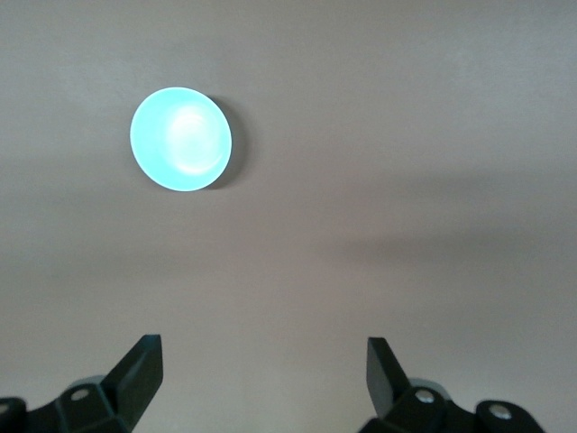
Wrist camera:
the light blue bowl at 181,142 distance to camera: 44.1cm
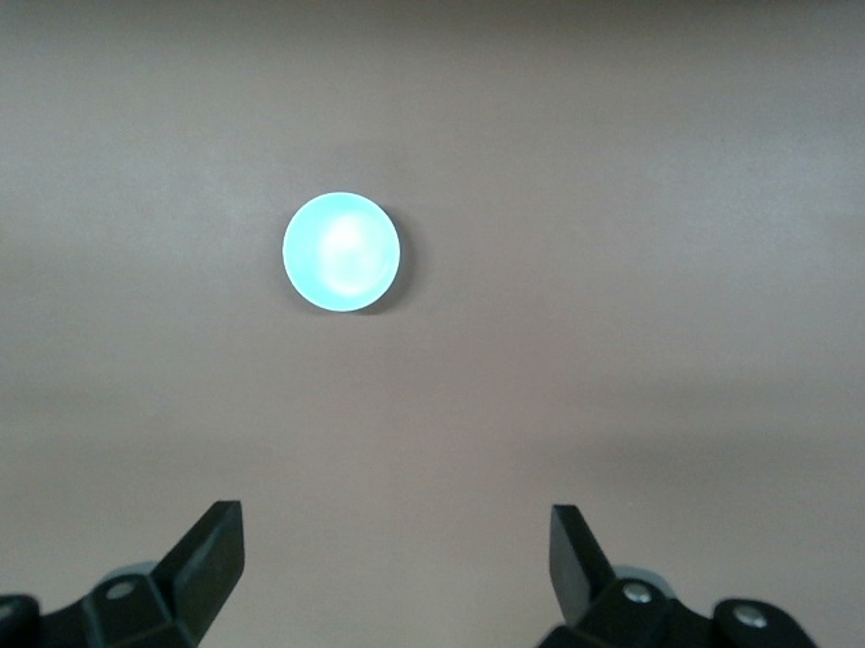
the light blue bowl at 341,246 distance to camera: 56.2cm
